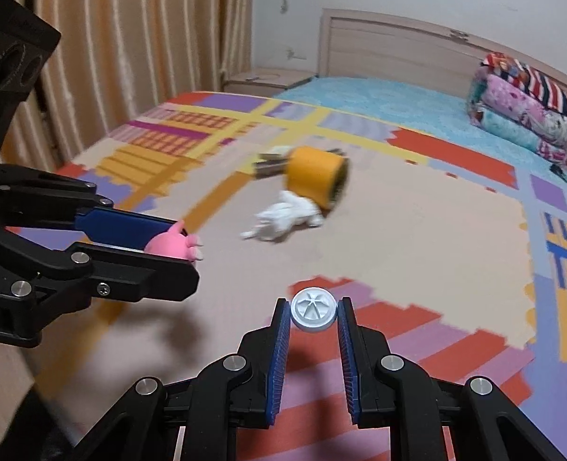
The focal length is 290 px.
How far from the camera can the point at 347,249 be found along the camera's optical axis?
218 millimetres

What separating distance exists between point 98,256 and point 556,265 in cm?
34.0

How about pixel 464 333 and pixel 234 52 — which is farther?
pixel 234 52

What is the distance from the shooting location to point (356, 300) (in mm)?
184

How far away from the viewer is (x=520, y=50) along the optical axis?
1010mm

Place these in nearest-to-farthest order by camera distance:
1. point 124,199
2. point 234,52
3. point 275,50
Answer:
1. point 124,199
2. point 234,52
3. point 275,50

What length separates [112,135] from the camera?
42.1 centimetres

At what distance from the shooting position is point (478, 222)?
9.06 inches

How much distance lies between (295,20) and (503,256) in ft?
7.079

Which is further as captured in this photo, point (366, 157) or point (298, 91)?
point (298, 91)

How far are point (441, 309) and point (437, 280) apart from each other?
1.03 inches

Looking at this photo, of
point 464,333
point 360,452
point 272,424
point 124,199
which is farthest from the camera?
point 124,199

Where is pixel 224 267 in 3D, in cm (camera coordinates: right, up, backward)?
(-4.4, -2.7, -21.1)

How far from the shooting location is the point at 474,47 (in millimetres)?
1182

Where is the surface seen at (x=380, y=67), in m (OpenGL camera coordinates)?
(0.598, 1.073, -1.601)

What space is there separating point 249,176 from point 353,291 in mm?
164

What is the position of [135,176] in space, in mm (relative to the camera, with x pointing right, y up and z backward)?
(-179, 64, -314)

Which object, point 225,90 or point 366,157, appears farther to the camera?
point 225,90

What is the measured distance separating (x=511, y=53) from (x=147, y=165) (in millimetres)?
1899

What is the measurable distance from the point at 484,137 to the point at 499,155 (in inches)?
6.43

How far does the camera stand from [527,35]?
3.036 ft

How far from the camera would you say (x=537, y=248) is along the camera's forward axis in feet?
0.656

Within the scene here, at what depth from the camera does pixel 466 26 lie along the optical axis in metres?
1.133
